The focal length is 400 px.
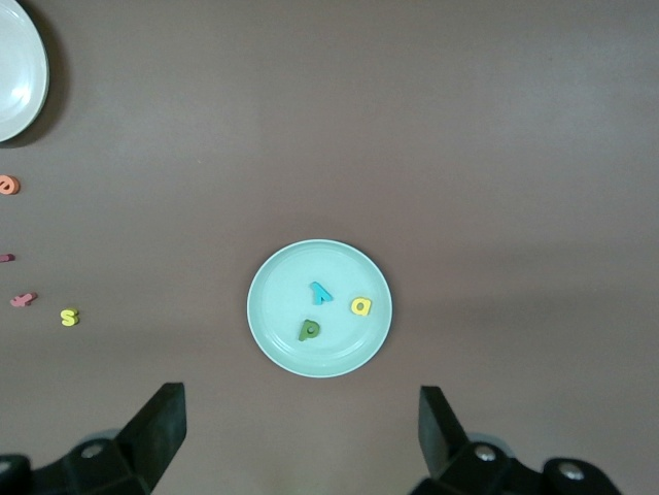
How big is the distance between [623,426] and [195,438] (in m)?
0.654

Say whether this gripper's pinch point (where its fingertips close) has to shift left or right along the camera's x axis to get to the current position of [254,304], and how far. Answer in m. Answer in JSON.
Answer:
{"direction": "left", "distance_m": 0.096}

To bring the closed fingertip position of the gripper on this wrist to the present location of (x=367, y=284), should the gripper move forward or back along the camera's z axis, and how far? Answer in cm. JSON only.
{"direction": "forward", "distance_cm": 38.9}

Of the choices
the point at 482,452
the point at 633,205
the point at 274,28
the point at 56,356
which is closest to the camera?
the point at 482,452

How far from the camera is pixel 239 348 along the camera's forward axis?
0.585 meters

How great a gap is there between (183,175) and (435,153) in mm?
338

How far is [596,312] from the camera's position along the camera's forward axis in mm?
563

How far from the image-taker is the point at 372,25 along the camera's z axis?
497 millimetres

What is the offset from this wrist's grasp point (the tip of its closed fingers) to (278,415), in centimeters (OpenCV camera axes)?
(-7.1, 19.3, 44.2)

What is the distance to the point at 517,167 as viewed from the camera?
0.527 metres

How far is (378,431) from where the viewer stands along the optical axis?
607 mm

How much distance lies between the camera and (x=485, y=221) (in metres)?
0.541

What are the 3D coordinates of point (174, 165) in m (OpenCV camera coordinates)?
(-0.212, -0.113, 0.536)

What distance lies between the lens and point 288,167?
1.749ft

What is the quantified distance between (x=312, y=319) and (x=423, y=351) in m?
0.169

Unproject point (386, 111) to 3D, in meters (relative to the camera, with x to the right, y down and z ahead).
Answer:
(0.071, -0.178, 0.517)

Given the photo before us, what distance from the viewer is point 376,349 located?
557 mm

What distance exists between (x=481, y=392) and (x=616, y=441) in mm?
225

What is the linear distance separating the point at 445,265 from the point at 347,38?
32.4cm

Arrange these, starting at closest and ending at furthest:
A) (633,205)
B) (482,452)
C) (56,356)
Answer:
(482,452), (633,205), (56,356)

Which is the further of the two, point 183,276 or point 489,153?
point 183,276

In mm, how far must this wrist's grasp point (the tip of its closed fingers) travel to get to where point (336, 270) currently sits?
390

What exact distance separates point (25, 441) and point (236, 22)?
704 mm

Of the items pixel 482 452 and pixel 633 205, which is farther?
pixel 633 205

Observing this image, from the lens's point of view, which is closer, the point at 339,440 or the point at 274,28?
the point at 274,28

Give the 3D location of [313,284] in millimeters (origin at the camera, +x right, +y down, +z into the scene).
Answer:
(-26, 49, 556)

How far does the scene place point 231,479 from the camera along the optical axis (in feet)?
2.066
